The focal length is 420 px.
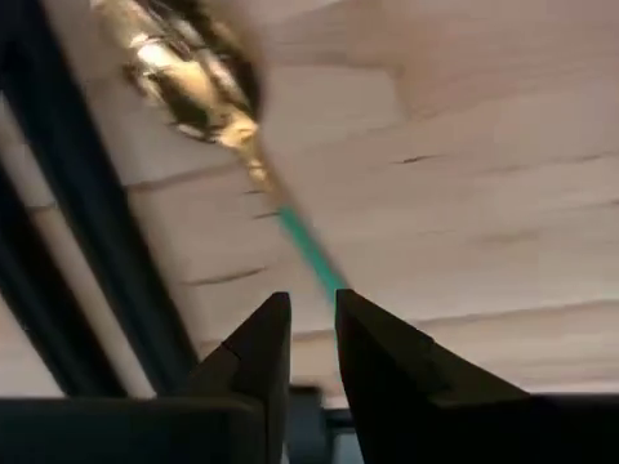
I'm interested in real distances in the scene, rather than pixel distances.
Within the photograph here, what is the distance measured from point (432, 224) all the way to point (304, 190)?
52 mm

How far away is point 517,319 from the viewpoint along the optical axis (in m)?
0.183

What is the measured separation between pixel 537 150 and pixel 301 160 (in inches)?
3.28

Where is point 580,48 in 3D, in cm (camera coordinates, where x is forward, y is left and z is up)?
(13.6, -8.4, 5.7)

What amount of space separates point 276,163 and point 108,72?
0.244ft

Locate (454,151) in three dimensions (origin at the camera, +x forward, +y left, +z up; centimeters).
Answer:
(15.5, -5.2, 2.9)

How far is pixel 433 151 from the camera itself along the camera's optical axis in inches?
6.15

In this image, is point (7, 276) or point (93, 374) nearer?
point (7, 276)

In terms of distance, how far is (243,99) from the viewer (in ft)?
0.499

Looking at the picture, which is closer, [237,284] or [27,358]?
[237,284]

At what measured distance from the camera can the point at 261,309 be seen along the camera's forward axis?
3.48 inches

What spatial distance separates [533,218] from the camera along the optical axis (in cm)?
16.3

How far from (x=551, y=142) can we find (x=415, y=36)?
0.194 ft

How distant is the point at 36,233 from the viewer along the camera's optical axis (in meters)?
0.193

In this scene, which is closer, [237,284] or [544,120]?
[544,120]

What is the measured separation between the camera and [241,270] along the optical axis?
0.191 m

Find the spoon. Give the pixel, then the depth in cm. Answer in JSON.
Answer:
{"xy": [197, 89], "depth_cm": 14.6}

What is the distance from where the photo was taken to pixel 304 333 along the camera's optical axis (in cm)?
20.3
